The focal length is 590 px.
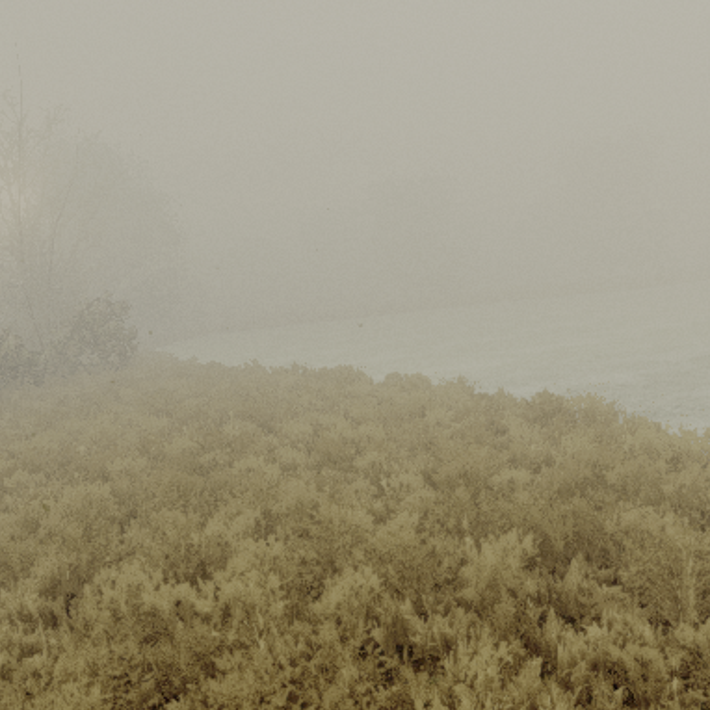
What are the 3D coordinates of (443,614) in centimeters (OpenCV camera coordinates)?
(72, 209, 479)

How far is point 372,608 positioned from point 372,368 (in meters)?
17.7

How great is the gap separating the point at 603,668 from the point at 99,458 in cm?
811

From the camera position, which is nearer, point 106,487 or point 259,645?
point 259,645

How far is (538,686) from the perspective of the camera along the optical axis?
11.5 ft

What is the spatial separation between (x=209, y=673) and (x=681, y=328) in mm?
23779

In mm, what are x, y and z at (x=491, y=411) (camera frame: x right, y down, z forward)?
(2323, 963, 10049)

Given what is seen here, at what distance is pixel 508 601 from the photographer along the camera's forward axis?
13.8ft

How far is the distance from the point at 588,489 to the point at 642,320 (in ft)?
82.5

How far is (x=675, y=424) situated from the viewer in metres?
9.99

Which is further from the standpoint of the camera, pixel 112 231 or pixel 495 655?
pixel 112 231

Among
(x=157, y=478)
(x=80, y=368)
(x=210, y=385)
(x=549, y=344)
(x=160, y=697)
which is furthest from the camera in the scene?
(x=80, y=368)

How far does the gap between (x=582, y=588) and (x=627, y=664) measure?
3.56 ft

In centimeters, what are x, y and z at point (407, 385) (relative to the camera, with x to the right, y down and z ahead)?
(118, 68, 1311)

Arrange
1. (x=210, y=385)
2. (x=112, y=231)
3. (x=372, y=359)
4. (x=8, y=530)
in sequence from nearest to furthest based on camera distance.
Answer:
1. (x=8, y=530)
2. (x=210, y=385)
3. (x=372, y=359)
4. (x=112, y=231)

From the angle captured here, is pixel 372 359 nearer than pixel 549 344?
No

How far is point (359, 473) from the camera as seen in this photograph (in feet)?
26.4

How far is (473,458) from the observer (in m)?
7.05

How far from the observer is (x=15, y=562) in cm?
604

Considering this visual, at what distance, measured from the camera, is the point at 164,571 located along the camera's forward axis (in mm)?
5796
